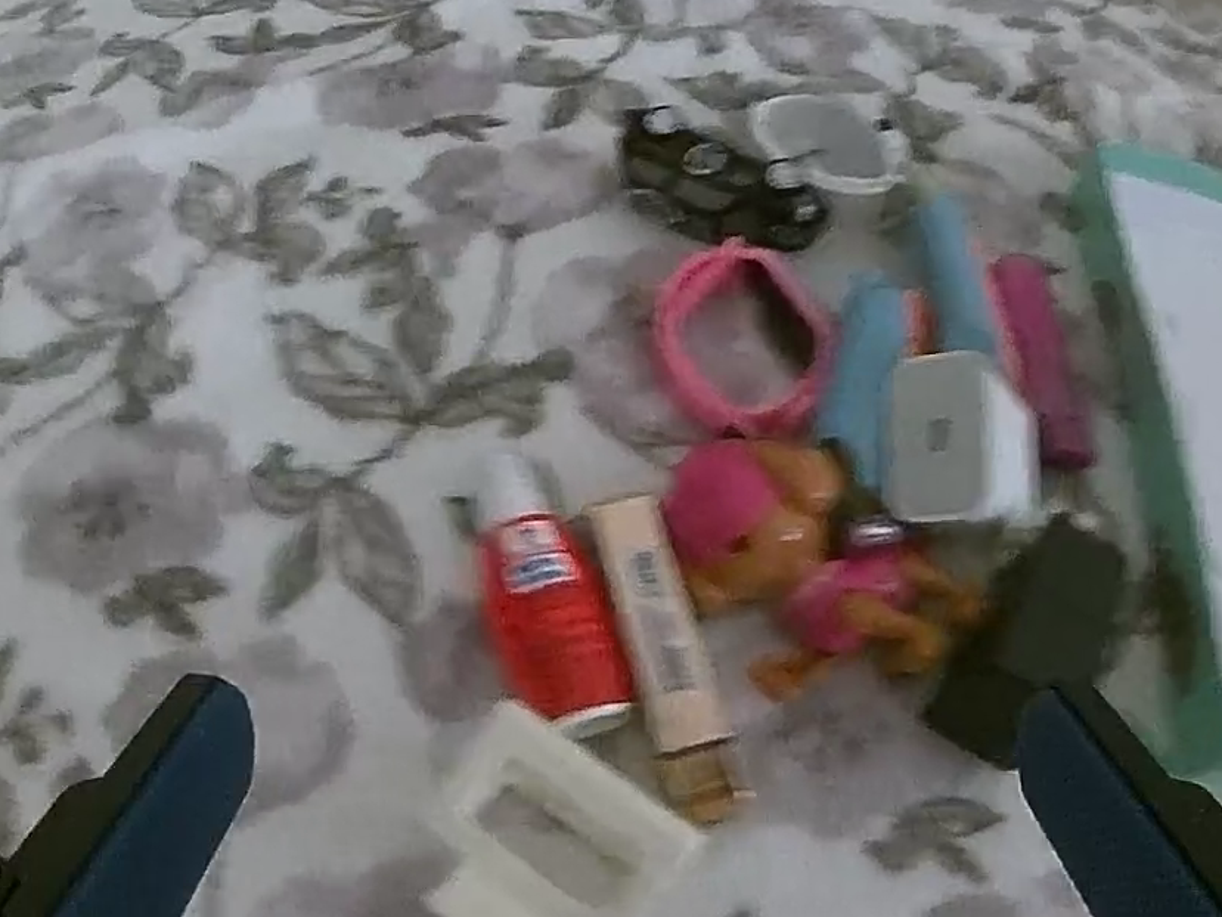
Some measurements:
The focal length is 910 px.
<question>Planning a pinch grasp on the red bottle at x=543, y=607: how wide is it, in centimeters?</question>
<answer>2.9cm</answer>
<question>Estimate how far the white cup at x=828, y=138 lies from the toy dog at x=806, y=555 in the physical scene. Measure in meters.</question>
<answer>0.169m</answer>
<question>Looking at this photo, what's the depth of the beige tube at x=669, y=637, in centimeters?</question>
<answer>20.1cm</answer>
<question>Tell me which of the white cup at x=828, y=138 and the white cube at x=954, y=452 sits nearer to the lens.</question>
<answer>the white cube</answer>
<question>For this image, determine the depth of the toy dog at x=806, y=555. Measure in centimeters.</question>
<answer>20.7cm</answer>
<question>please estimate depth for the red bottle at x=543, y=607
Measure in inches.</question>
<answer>8.0in</answer>
